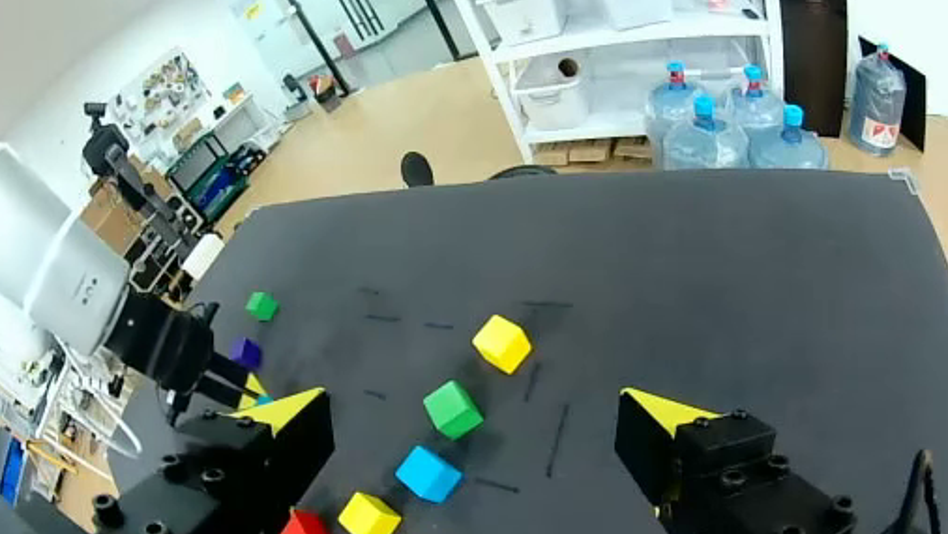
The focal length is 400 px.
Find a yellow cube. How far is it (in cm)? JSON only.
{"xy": [503, 343], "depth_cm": 29.8}
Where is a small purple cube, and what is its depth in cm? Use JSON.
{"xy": [244, 353], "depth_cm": 42.2}
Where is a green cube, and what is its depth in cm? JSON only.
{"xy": [452, 411], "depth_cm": 27.4}
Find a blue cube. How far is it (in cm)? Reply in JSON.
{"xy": [424, 471], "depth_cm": 24.6}
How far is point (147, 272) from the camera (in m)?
2.432
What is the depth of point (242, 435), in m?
0.065
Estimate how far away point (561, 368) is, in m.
0.299
